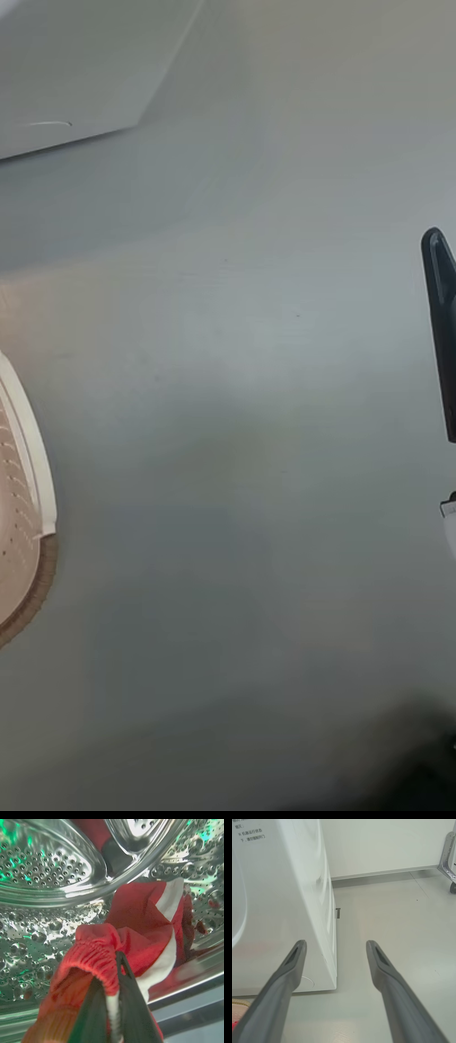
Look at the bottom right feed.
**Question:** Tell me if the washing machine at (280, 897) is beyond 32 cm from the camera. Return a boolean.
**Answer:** false

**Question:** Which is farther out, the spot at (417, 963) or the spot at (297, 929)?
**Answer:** spot at (417, 963)

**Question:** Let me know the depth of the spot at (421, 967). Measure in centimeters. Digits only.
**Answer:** 48.3

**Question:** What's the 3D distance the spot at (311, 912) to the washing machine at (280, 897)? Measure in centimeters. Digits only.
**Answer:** 5.1

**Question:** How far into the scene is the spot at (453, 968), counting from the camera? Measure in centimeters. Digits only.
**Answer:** 47.3

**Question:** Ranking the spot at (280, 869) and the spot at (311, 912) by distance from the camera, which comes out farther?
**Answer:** spot at (311, 912)

